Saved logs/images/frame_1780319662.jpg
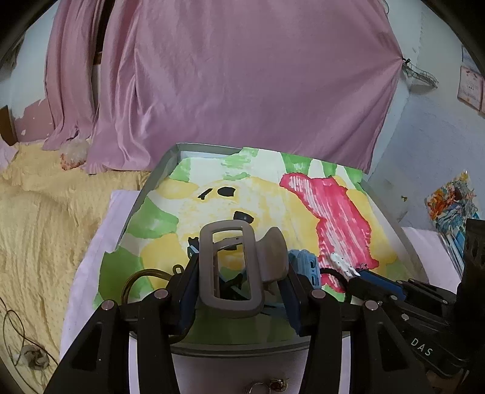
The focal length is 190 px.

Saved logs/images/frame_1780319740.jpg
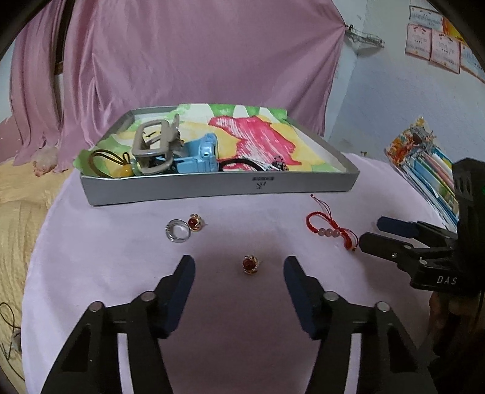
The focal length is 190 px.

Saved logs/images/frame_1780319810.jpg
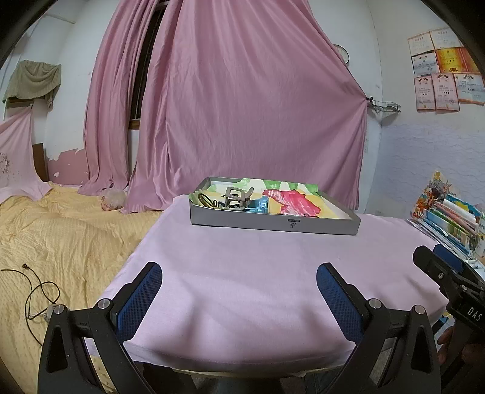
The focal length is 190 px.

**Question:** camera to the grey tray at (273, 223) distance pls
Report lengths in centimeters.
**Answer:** 32.2 cm.

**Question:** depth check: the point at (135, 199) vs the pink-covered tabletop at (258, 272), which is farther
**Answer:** The point at (135, 199).

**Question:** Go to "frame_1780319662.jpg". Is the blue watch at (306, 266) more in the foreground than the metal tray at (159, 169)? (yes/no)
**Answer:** Yes.

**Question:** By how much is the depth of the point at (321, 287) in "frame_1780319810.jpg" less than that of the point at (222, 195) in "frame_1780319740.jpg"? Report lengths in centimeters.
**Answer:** 9.1 cm.

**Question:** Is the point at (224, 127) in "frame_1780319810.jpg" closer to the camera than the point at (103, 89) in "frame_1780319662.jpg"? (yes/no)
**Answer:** No.

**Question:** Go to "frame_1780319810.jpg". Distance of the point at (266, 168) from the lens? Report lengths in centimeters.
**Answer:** 115.2 cm.

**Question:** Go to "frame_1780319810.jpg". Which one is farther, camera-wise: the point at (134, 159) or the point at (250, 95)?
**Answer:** The point at (134, 159).

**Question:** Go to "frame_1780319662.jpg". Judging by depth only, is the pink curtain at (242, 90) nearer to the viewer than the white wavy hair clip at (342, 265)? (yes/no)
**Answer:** No.

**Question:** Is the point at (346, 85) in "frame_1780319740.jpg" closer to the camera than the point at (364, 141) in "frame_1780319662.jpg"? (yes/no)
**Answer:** No.

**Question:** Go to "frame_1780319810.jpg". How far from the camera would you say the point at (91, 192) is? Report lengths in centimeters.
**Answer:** 121.8 cm.

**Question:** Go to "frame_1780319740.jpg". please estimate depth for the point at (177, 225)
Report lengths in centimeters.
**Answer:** 15.5 cm.

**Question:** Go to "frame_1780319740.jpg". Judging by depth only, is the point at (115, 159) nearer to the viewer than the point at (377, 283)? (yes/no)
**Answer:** No.

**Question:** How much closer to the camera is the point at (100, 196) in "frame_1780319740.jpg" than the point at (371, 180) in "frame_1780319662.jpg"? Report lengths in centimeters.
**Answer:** 103.2 cm.

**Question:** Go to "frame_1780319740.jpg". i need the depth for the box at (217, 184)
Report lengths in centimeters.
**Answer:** 17.8 cm.

